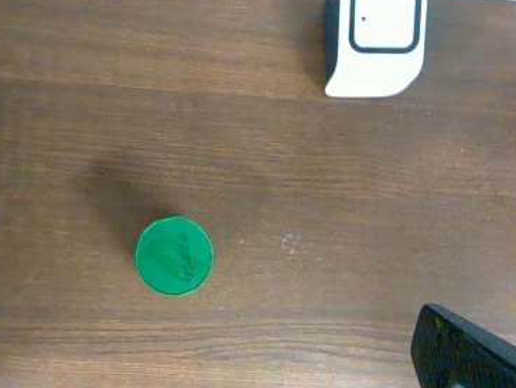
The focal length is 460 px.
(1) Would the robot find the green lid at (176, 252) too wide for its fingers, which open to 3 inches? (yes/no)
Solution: no
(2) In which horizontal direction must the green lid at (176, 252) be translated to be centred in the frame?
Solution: right
